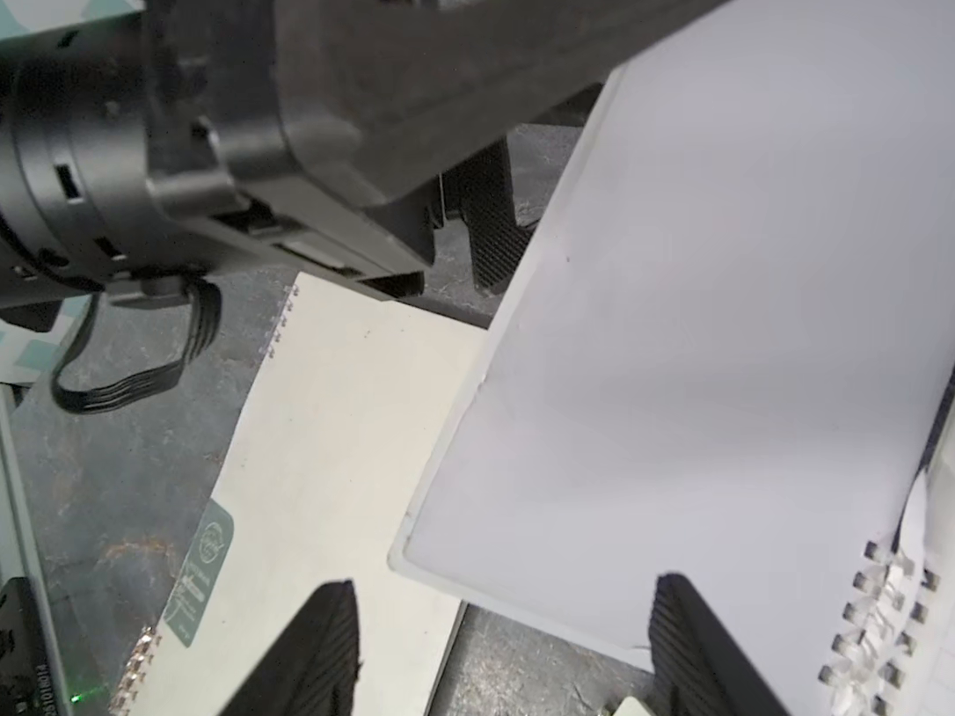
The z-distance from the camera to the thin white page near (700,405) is 0.159 meters.
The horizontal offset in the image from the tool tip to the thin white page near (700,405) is 0.052 meters to the right.
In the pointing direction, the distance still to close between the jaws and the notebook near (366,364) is 0.216 meters.
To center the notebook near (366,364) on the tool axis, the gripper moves 0.078 meters to the left and 0.091 meters down.
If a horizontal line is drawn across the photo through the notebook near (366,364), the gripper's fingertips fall below it.
